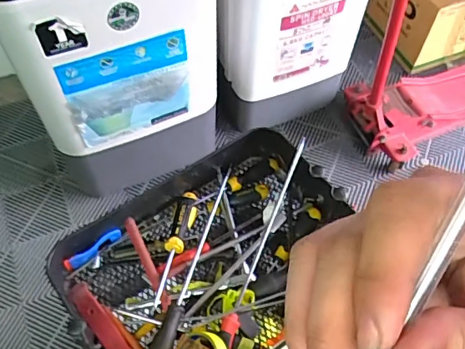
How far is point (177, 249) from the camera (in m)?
0.736
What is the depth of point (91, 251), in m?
0.752
